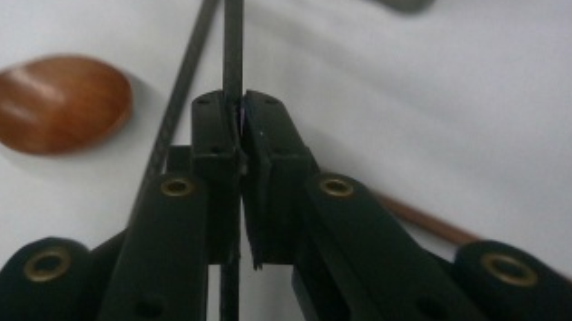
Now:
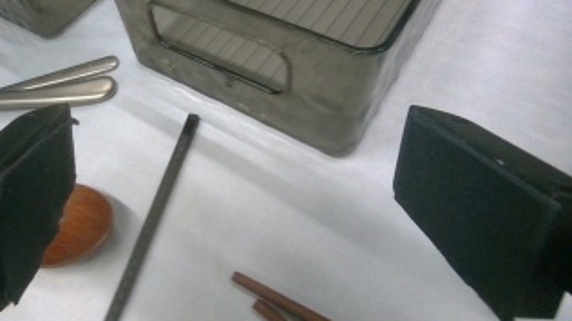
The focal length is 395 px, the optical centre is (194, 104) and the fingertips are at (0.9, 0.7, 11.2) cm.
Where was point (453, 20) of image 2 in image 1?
out of view
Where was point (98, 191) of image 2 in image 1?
[107, 64]
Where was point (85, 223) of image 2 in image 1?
[95, 103]
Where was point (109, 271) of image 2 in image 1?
[130, 155]
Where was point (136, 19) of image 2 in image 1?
out of view
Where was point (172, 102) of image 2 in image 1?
out of view
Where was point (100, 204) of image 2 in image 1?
[112, 79]
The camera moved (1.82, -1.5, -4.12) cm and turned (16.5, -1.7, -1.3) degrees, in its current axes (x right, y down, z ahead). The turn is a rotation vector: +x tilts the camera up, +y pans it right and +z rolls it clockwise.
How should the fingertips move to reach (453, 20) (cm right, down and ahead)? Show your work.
Same point in image 1: out of view, so can't triangulate
Estimated depth ≈ 24.6 cm
Right of the camera ≈ 16.3 cm
Down from the camera ≈ -5.3 cm
Offset = (right, down, depth) − fingertips = (16.3, -5.3, 24.6) − (0.9, 0.7, 11.2) = (15.4, -6.0, 13.4) cm
Between the fingers? no
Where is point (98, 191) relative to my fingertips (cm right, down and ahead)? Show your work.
Same point in image 1: (107, 64)
Lens distortion: small
Without the rotation = (107, 64) rotated by (-16.5, 1.7, 1.3) degrees = (118, 177)
Parallax in x = 118 − 98 = 20 px
Pixels from centre = 118 − 194 = -76 px
Depth = (focal length × move right − pixels from centre × move ahead) / parallax = (395 × 1.82 − (-76) × (-4.12)) / 20 = (718.9 − 313.12) / 20 = 405.78 / 20 = 20.3 cm
Right of the camera = (x − centre x) × depth / focal length = (98 − 194) × 20.3 / 395 = -4.9 cm
Down from the camera = (y − centre y) × depth / focal length = (191 − 104) × 20.3 / 395 = 4.5 cm
Offset = (right, down, depth) − fingertips = (-4.9, 4.5, 20.3) − (0.9, 0.7, 11.2) = (-5.8, 3.8, 9.1) cm
Between the fingers? no
